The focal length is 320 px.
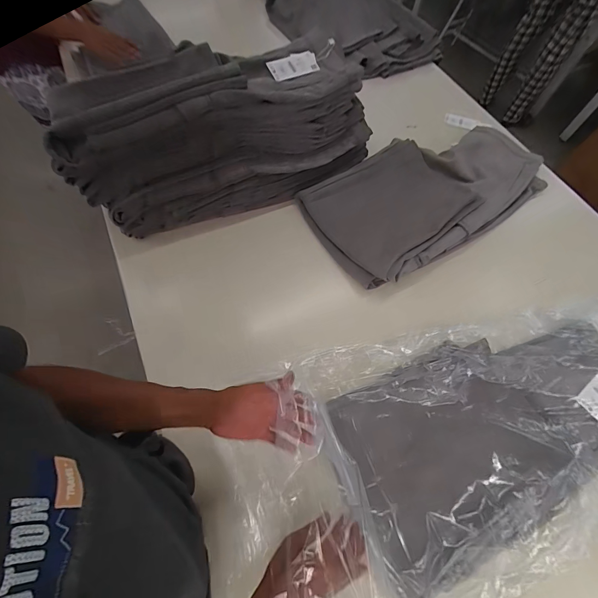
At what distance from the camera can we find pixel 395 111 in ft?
2.931

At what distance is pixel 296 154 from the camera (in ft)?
2.410

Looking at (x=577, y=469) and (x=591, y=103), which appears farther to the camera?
(x=591, y=103)

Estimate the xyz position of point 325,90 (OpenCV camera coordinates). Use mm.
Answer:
(56, -440, 674)

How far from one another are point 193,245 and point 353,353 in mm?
478

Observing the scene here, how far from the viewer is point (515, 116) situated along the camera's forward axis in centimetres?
203.3

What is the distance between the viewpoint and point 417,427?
57.3 cm

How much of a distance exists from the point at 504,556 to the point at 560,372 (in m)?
0.327

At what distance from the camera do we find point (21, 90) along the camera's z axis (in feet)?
3.499

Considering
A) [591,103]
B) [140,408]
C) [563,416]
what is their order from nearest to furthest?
[140,408], [563,416], [591,103]

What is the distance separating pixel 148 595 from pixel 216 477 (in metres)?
0.278

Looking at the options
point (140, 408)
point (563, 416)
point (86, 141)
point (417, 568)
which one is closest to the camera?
point (140, 408)

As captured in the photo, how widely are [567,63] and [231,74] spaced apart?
2.268 meters

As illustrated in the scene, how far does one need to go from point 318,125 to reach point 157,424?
675 mm

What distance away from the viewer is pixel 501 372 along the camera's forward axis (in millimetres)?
604

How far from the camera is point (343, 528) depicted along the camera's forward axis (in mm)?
444

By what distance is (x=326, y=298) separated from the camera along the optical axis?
1.004 metres

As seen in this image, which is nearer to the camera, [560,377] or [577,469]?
[577,469]

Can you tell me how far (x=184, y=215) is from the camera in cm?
72.7

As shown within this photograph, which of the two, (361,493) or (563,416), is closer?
(361,493)

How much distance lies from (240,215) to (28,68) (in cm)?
88.9

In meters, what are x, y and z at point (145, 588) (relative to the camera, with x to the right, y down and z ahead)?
(-0.124, 0.235, 0.259)

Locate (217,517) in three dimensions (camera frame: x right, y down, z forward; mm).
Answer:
(-131, 350, 512)
